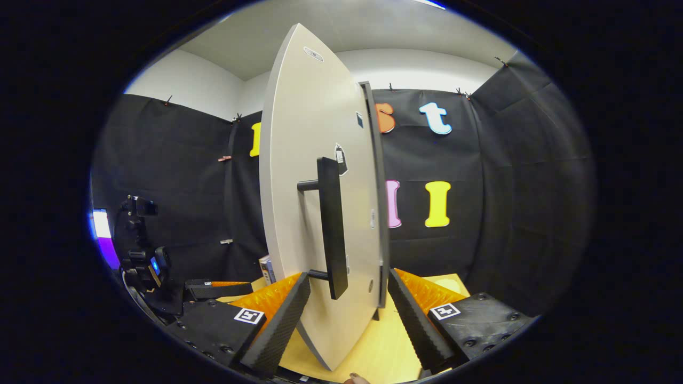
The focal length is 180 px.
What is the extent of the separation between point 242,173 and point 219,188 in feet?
0.726

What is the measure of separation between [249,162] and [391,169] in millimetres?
964

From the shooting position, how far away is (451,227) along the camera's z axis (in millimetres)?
861

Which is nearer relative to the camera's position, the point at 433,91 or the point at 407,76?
the point at 433,91

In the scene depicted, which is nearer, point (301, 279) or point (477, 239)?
point (301, 279)

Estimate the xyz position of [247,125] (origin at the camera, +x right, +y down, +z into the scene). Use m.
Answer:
(-0.771, -0.644, 1.112)

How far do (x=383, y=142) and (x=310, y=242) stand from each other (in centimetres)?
90.0

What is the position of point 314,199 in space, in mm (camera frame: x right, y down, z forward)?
(-32, 4, 184)

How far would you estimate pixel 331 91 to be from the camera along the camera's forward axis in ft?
0.769

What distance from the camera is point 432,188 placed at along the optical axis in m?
0.883

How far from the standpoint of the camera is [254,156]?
107.1 cm

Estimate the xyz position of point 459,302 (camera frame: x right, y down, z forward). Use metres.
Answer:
(0.067, 0.069, 0.062)

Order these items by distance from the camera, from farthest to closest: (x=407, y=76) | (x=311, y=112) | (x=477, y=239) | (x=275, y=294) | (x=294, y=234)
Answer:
(x=407, y=76)
(x=477, y=239)
(x=311, y=112)
(x=294, y=234)
(x=275, y=294)

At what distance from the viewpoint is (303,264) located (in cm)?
15.5

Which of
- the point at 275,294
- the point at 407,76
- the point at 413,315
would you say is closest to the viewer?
the point at 413,315

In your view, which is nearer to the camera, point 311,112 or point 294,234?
point 294,234

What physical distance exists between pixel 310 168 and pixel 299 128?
5.1 centimetres

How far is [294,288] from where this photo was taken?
0.111m

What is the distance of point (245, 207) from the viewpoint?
1.062 meters

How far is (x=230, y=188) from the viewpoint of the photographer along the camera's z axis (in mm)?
1052

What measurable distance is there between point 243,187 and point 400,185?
3.428ft

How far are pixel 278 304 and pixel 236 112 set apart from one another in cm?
195.2

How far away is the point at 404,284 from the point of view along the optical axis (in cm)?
10.8
